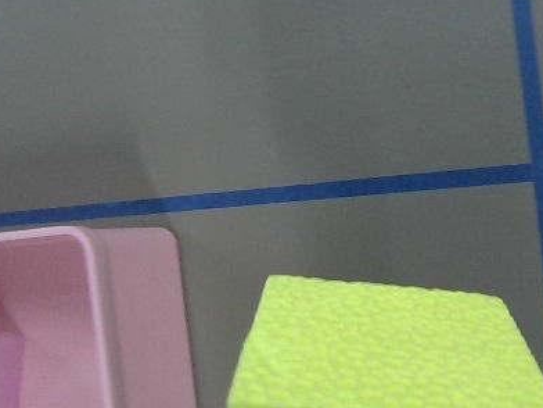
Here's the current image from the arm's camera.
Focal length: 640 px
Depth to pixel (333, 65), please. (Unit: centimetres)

Approx. 38.3 cm

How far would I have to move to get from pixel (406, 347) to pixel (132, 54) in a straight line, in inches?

Approx. 14.3 in

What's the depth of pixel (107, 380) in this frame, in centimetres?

Approx. 33.4 cm

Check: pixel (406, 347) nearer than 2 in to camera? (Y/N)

N

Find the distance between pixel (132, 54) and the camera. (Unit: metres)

Approx. 0.430 m

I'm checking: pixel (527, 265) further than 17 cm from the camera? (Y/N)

Y

